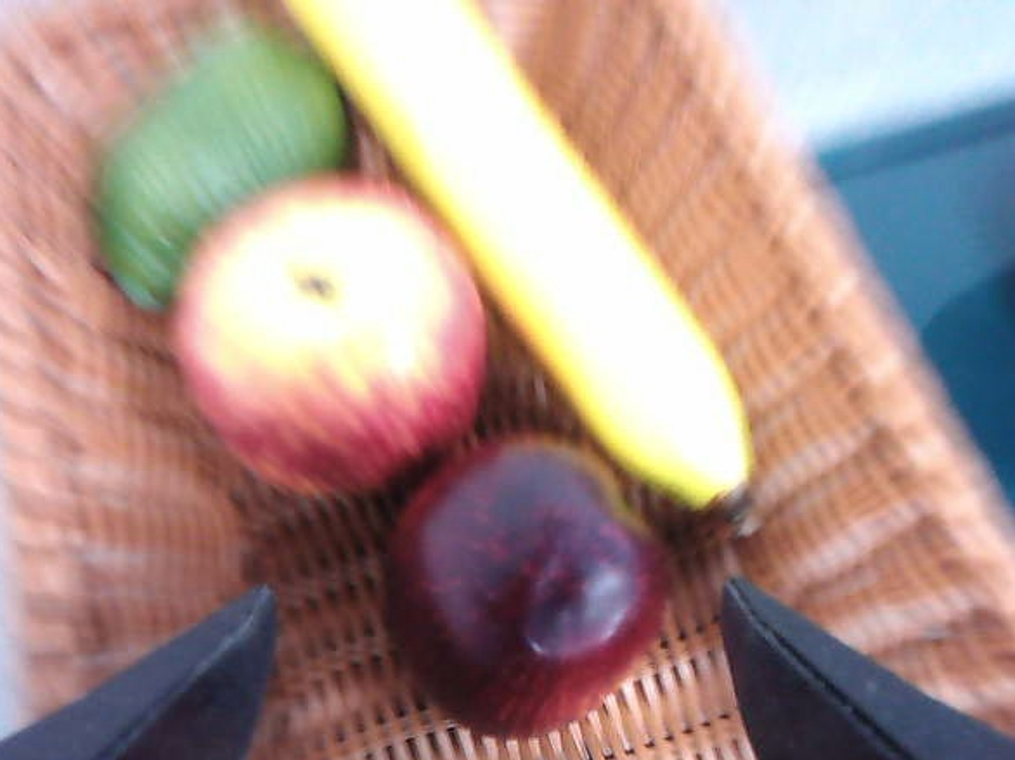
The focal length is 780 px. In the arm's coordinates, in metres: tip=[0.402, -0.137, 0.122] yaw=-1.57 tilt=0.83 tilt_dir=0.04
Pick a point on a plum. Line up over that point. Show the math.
Plum: pixel (523, 598)
Going straight down, the gripper lands at: (514, 642)
Offset right in the picture ≈ 0.002 m
Offset up in the picture ≈ 0.007 m
Picture right, in the arm's axes = (cos(yaw), sin(yaw)) = (cos(-1.57), sin(-1.57)) = (0.001, -1.000)
Picture up, in the arm's axes = (-sin(yaw), cos(yaw)) = (1.000, 0.001)
Move = offset right * picture right + offset up * picture up = 0.002 * (0.001, -1.000) + 0.007 * (1.000, 0.001) = (0.007, -0.002) m
New position = tip + move = (0.402, -0.137) + (0.007, -0.002) = (0.409, -0.139) m
Length of the move = sqrt(0.007^2 + (-0.002)^2) = 0.007 m
Lined up before moving (within 0.02 m)? 0.007 < 0.02, so yes
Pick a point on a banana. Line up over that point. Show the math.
Banana: pixel (523, 225)
Going straight down, the gripper lands at: (514, 642)
Offset right in the picture ≈ 0.004 m
Offset up in the picture ≈ 0.102 m
Picture right, in the arm's axes = (cos(yaw), sin(yaw)) = (cos(-1.57), sin(-1.57)) = (0.001, -1.000)
Picture up, in the arm's axes = (-sin(yaw), cos(yaw)) = (1.000, 0.001)
Move = offset right * picture right + offset up * picture up = 0.004 * (0.001, -1.000) + 0.102 * (1.000, 0.001) = (0.102, -0.004) m
New position = tip + move = (0.402, -0.137) + (0.102, -0.004) = (0.504, -0.141) m
Length of the move = sqrt(0.102^2 + (-0.004)^2) = 0.102 m
Lined up before moving (within 0.02 m)? 0.102 >= 0.02, so no
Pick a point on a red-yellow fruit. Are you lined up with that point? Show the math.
Red-yellow fruit: pixel (329, 329)
Going straight down, the gripper lands at: (514, 642)
Offset right in the picture ≈ -0.036 m
Offset up in the picture ≈ 0.060 m
Picture right, in the arm's axes = (cos(yaw), sin(yaw)) = (cos(-1.57), sin(-1.57)) = (0.001, -1.000)
Picture up, in the arm's axes = (-sin(yaw), cos(yaw)) = (1.000, 0.001)
Move = offset right * picture right + offset up * picture up = -0.036 * (0.001, -1.000) + 0.060 * (1.000, 0.001) = (0.060, 0.036) m
New position = tip + move = (0.402, -0.137) + (0.060, 0.036) = (0.462, -0.101) m
Length of the move = sqrt(0.060^2 + 0.036^2) = 0.070 m
Lined up (within 0.02 m)? 0.070 >= 0.02, so no
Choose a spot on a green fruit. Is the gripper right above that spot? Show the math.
Green fruit: pixel (220, 148)
Going straight down, the gripper lands at: (514, 642)
Offset right in the picture ≈ -0.071 m
Offset up in the picture ≈ 0.121 m
Picture right, in the arm's axes = (cos(yaw), sin(yaw)) = (cos(-1.57), sin(-1.57)) = (0.001, -1.000)
Picture up, in the arm's axes = (-sin(yaw), cos(yaw)) = (1.000, 0.001)
Move = offset right * picture right + offset up * picture up = -0.071 * (0.001, -1.000) + 0.121 * (1.000, 0.001) = (0.121, 0.071) m
New position = tip + move = (0.402, -0.137) + (0.121, 0.071) = (0.523, -0.066) m
Length of the move = sqrt(0.121^2 + 0.071^2) = 0.140 m
Lined up (within 0.02 m)? 0.140 >= 0.02, so no
